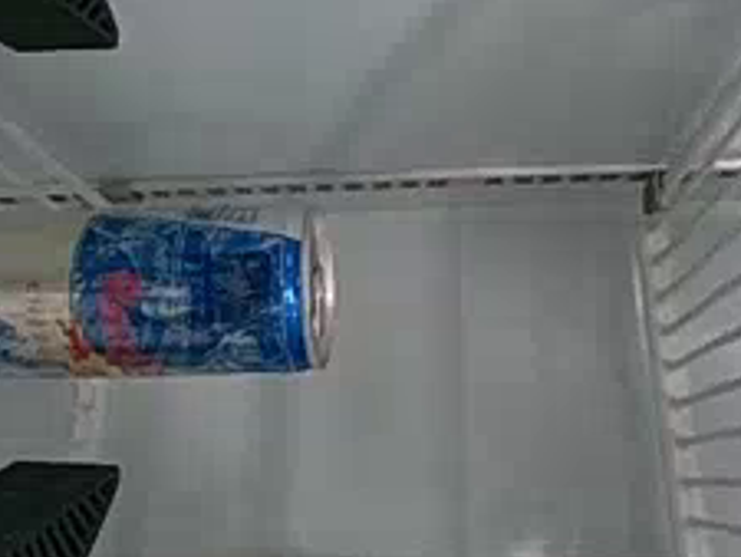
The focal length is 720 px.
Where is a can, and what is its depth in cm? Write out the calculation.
Pixel: (113, 294)
Opposite edges: (102, 210), (105, 372)
Size in pixels = sqrt((105 - 102)^2 + (372 - 210)^2) = 162 px
True size ≈ 4.9 cm
Depth = focal length * true size / size in pixels = 720 * 4.9 / 162 = 21.8 cm
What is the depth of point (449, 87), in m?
0.277
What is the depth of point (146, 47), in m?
0.251
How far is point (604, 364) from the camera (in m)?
0.357
